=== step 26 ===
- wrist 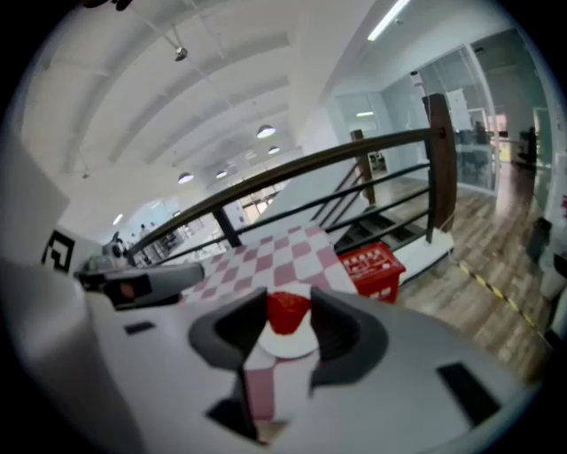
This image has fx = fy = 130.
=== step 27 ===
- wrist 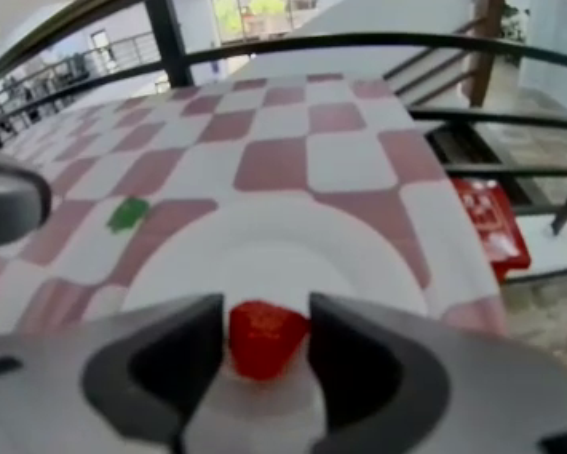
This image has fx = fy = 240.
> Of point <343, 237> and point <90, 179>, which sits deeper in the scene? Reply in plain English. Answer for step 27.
The farther one is point <90, 179>.
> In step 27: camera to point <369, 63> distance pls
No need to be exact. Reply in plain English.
About 161 centimetres from the camera.
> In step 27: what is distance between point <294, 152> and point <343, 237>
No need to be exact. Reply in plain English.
Approximately 11 centimetres.
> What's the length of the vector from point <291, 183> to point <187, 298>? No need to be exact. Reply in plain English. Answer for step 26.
It comes to 208 centimetres.
